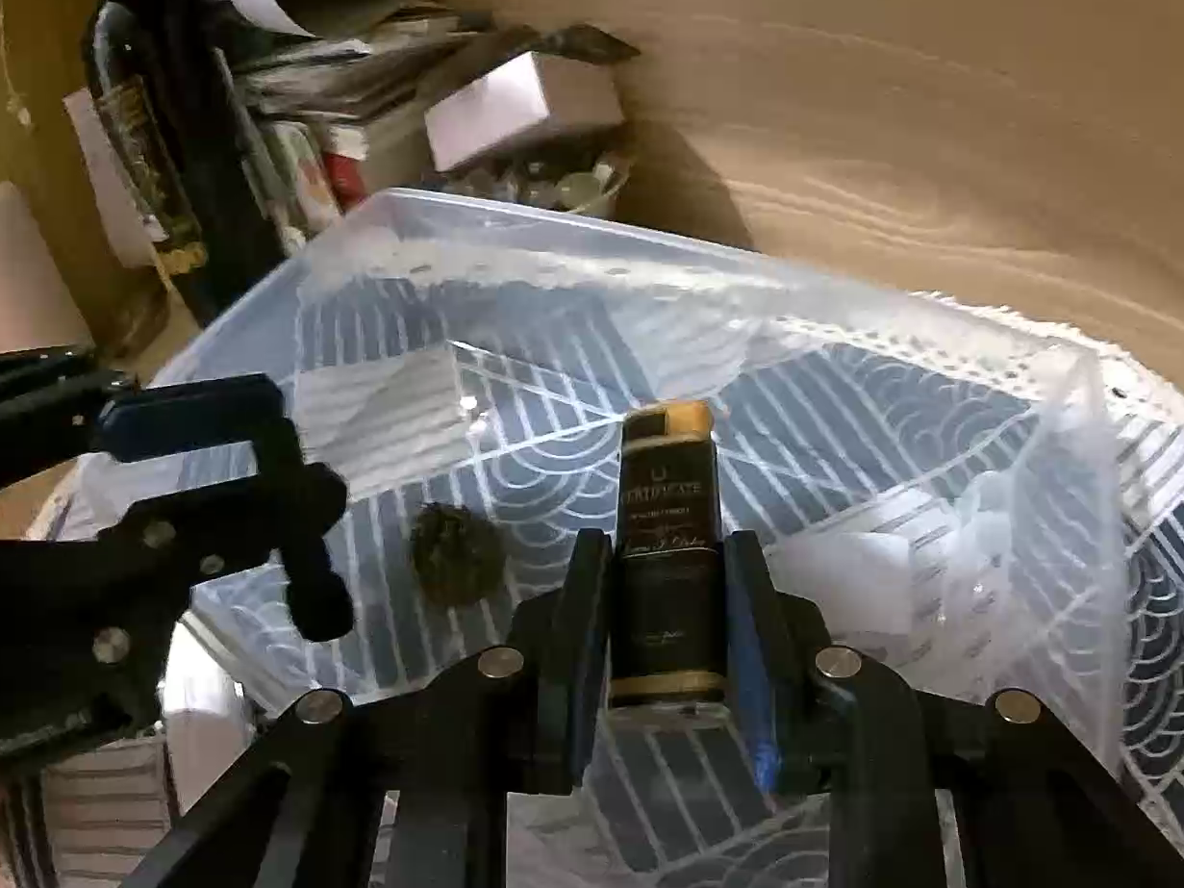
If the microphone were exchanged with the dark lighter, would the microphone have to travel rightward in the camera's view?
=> Yes
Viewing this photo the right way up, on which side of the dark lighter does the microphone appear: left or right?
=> Left
